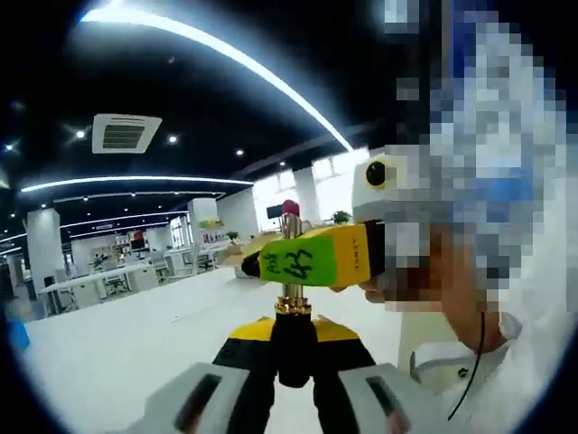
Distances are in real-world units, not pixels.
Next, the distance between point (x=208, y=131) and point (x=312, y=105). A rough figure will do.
1.9 m.
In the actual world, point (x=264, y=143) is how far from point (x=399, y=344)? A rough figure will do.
4.4 m.
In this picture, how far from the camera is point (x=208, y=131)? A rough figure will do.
2.9 m.
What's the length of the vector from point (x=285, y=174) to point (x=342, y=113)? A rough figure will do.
3.0 m.
